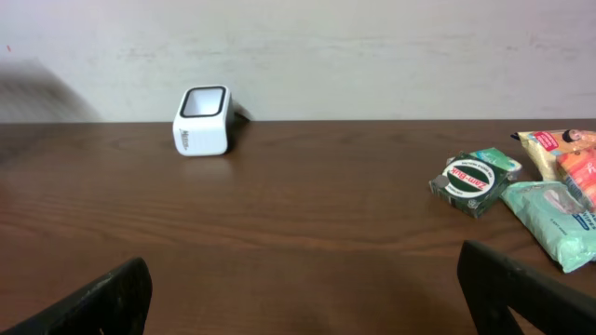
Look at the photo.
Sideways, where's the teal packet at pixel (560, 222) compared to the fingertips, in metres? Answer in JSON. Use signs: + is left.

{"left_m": -0.254}

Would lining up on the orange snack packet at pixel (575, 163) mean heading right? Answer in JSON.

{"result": true}

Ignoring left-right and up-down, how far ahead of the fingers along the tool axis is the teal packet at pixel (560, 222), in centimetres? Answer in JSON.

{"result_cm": 17.0}

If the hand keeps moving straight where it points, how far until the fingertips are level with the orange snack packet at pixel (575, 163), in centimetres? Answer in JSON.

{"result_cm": 23.7}

